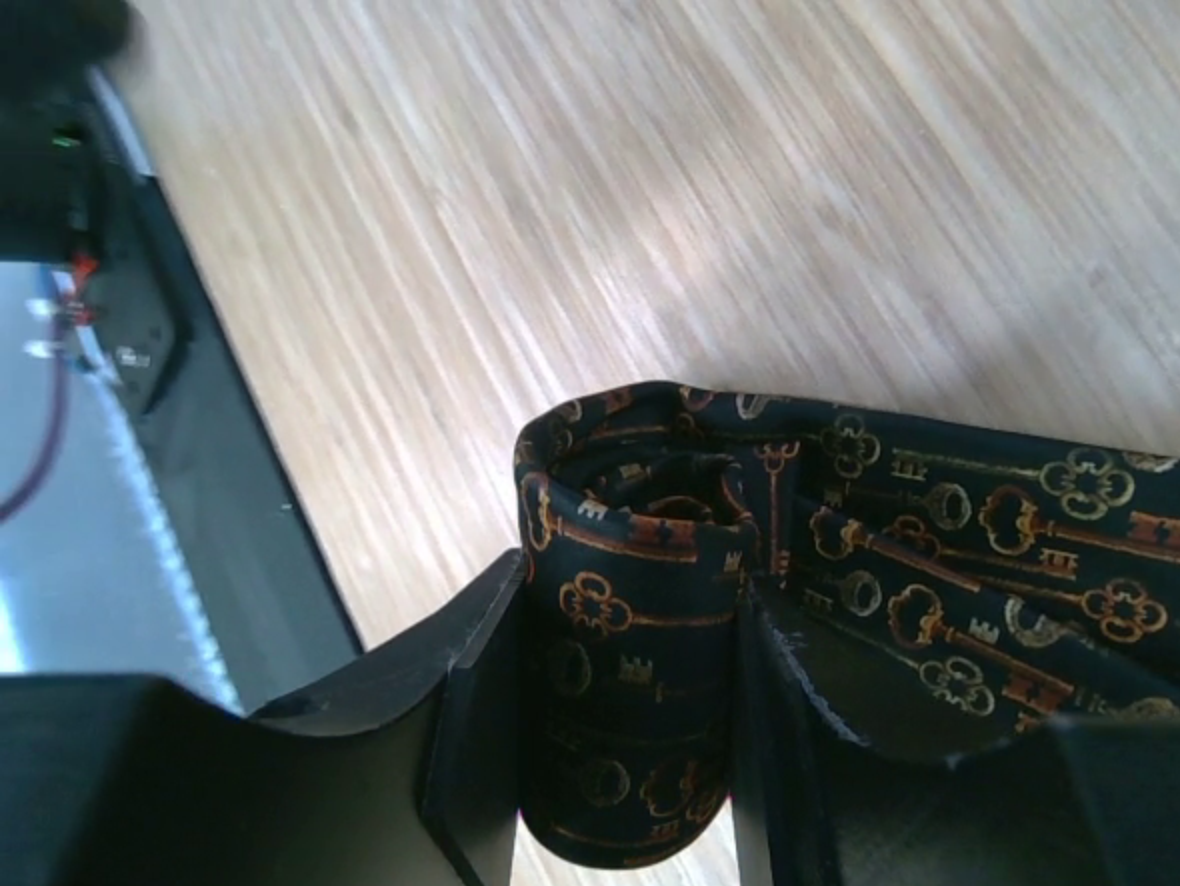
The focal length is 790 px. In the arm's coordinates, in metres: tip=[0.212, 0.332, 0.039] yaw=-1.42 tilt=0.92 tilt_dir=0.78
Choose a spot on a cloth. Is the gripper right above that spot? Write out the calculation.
Cloth: at (1025, 579)
Spot straight below the gripper: (708, 544)
Offset right in the image ~ 0.066 m
Offset up in the image ~ 0.007 m, ignoring height (the point only appears below the landing spot because of the viewpoint)
Image right, in the arm's axes = (cos(yaw), sin(yaw)) = (cos(-1.42), sin(-1.42)) = (0.150, -0.989)
Image up, in the arm's axes = (-sin(yaw), cos(yaw)) = (0.989, 0.150)
Move = offset right * image right + offset up * image up = 0.066 * (0.150, -0.989) + 0.007 * (0.989, 0.150) = (0.017, -0.064) m
Goal = tip + move = (0.212, 0.332) + (0.017, -0.064) = (0.229, 0.268) m
Length of the move = sqrt(0.017**2 + (-0.064)**2) = 0.066 m
Lined up (within 0.02 m)? 0.066 >= 0.02, so no
